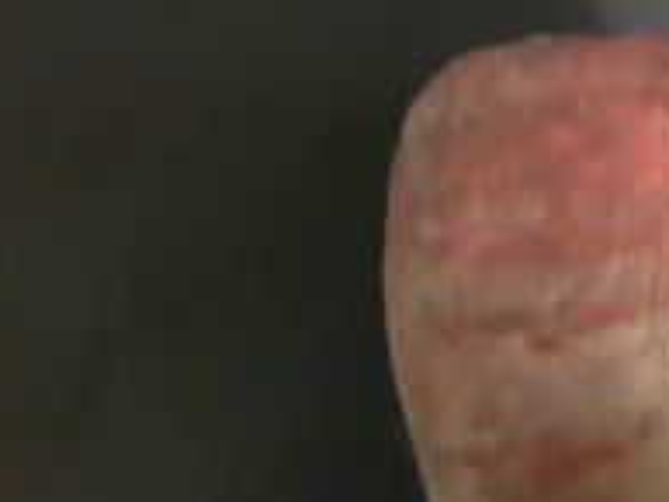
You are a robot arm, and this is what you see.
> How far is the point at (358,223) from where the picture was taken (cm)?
Approximately 9.2 cm
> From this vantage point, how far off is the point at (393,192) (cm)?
Approximately 7.2 cm
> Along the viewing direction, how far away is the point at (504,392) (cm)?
Approximately 6.4 cm
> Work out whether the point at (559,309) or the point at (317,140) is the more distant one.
The point at (317,140)
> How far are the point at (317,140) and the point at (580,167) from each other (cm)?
Approximately 3.1 cm
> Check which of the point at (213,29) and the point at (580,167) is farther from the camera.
The point at (213,29)
